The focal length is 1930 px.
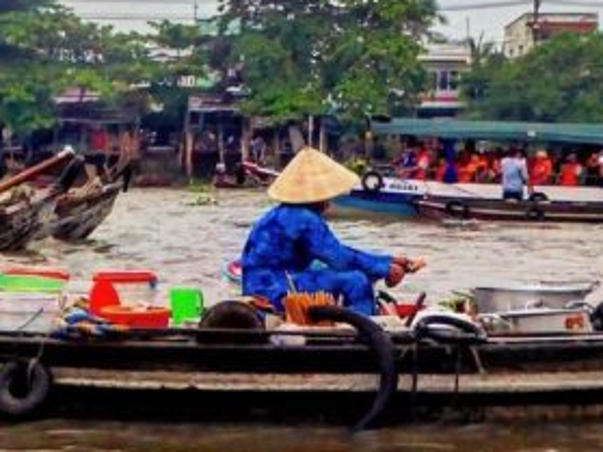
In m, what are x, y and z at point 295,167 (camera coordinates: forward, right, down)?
(8.88, -0.03, -0.27)

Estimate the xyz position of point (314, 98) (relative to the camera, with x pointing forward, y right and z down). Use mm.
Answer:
(39303, 255, -2587)

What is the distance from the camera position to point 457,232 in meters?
23.7

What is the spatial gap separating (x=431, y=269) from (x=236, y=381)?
10.1 metres

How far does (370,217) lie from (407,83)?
13.0 meters

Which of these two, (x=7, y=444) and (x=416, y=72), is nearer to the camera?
(x=7, y=444)

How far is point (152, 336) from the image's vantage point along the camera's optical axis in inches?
324

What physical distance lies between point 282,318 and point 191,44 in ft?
108

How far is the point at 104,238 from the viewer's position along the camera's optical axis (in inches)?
876

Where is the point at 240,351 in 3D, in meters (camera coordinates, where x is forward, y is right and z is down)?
(8.18, -0.26, 0.53)

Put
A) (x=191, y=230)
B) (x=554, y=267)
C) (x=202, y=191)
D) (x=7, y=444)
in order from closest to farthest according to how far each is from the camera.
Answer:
1. (x=7, y=444)
2. (x=554, y=267)
3. (x=191, y=230)
4. (x=202, y=191)

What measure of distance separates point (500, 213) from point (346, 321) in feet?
55.7

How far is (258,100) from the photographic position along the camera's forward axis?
39.9 meters

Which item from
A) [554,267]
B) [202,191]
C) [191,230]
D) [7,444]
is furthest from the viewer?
[202,191]

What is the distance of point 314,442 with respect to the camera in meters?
8.26

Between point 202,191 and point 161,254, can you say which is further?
point 202,191

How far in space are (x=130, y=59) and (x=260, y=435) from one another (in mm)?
33466

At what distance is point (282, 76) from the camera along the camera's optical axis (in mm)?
39830

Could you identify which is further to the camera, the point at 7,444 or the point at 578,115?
the point at 578,115

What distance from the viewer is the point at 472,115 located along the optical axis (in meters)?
42.2

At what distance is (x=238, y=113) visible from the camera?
134ft

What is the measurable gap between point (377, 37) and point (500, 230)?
1612 centimetres

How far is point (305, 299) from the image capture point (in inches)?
337
